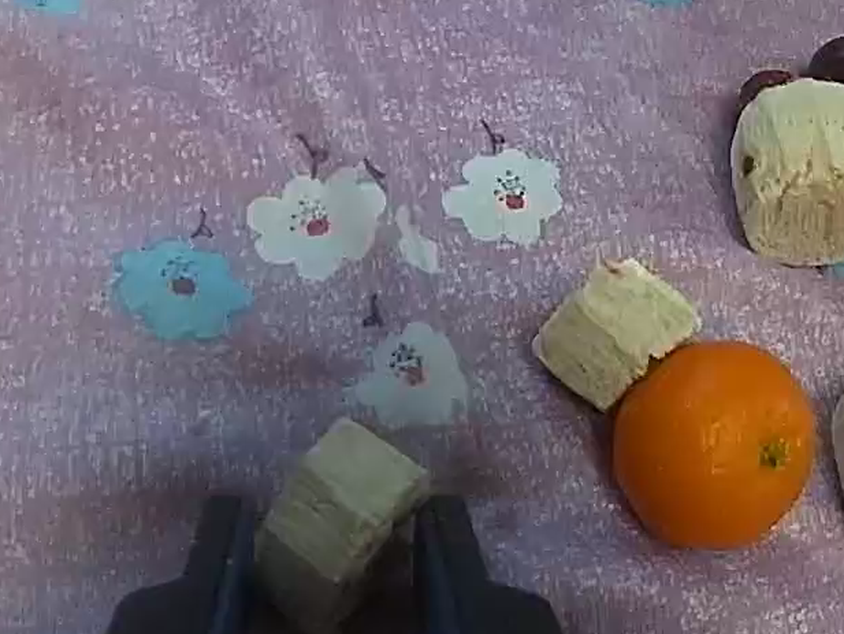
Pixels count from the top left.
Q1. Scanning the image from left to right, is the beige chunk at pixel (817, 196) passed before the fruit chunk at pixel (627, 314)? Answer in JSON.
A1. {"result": "no"}

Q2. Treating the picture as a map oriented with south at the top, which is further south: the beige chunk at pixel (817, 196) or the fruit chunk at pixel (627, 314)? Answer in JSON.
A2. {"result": "the beige chunk"}

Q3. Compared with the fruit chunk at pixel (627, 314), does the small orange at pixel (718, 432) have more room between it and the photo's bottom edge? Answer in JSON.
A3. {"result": "no"}

